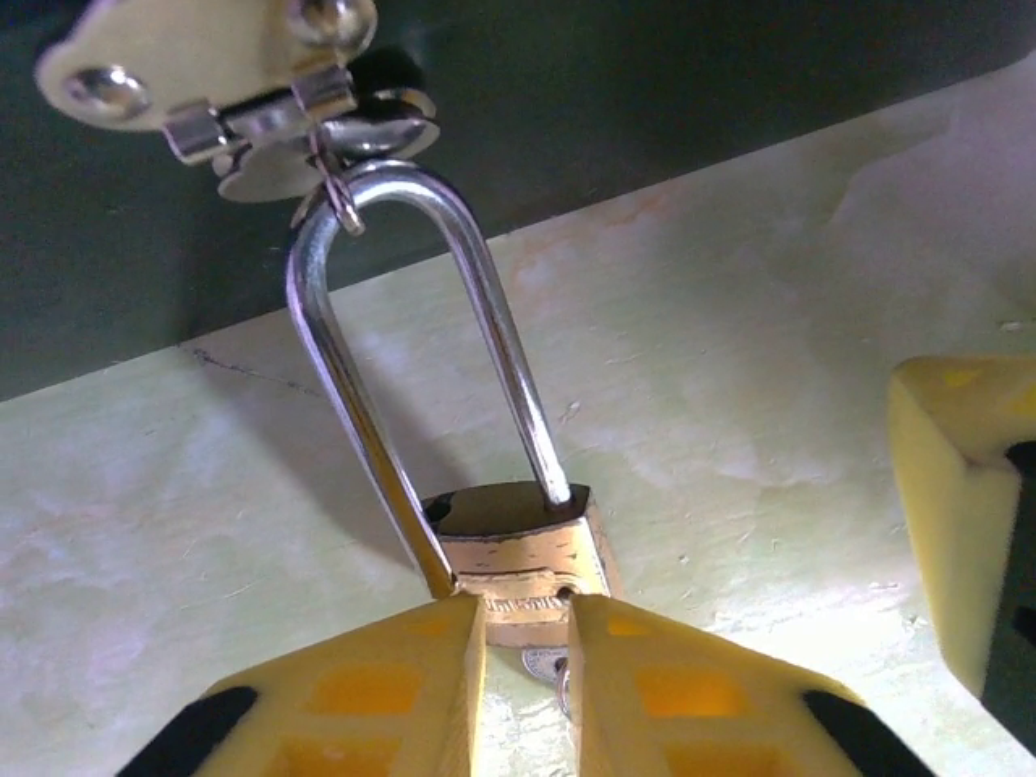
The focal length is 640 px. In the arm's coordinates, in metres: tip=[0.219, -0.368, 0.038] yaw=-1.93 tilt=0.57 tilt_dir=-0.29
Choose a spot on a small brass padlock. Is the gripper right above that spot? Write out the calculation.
Small brass padlock: pixel (522, 547)
Going straight down, the gripper lands at: (525, 585)
Offset right in the picture ≈ -0.001 m
Offset up in the picture ≈ 0.006 m
Picture right, in the arm's axes = (cos(yaw), sin(yaw)) = (cos(-1.93), sin(-1.93)) = (-0.352, -0.936)
Picture up, in the arm's axes = (-sin(yaw), cos(yaw)) = (0.936, -0.352)
Move = offset right × picture right + offset up × picture up = -0.001 × (-0.352, -0.936) + 0.006 × (0.936, -0.352) = (0.006, -0.001) m
Goal = tip + move = (0.219, -0.368) + (0.006, -0.001) = (0.225, -0.369) m
Distance to move = √(0.006² + (-0.001)²) = 0.006 m
Lined up (within 0.02 m)? 0.006 < 0.02, so yes
